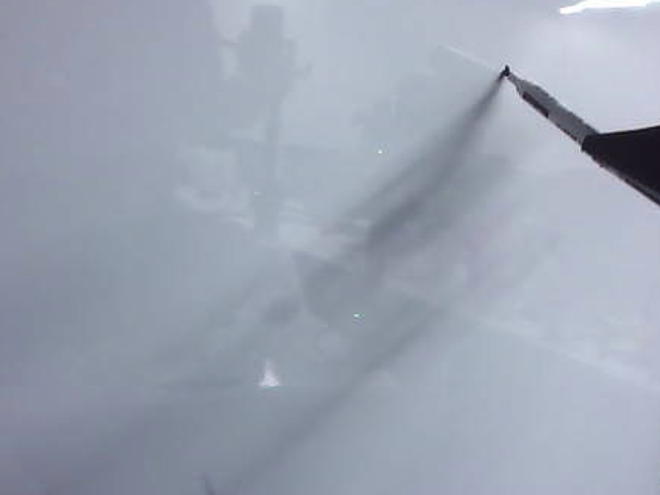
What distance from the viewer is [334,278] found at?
50.2cm

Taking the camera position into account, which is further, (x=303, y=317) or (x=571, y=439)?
(x=571, y=439)

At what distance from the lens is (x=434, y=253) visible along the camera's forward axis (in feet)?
1.747

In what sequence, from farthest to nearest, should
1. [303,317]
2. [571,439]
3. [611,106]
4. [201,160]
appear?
[571,439], [611,106], [303,317], [201,160]

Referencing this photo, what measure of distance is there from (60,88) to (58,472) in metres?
0.244

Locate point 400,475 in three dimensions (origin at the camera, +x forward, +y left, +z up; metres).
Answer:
(0.561, -0.057, -0.186)

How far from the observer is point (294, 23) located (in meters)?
0.450

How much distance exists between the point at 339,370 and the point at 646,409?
335mm

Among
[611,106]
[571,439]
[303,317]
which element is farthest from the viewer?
[571,439]

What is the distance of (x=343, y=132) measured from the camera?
48.1 cm

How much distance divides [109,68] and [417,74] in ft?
0.684

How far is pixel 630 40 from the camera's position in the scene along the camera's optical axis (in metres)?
0.564

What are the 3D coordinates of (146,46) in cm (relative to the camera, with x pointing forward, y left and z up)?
(41.7, 10.9, 11.9)

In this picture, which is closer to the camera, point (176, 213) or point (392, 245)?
point (176, 213)

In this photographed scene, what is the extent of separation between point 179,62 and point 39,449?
26.1 centimetres

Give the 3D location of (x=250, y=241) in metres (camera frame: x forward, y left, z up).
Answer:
(0.470, 0.054, 0.004)

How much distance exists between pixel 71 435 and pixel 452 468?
1.010ft

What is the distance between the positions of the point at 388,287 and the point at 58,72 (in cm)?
26.6

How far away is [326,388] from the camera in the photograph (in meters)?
0.518

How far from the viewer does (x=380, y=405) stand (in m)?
0.541

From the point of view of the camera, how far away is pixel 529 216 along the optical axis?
1.844ft

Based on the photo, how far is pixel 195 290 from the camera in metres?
0.462

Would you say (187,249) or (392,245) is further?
(392,245)
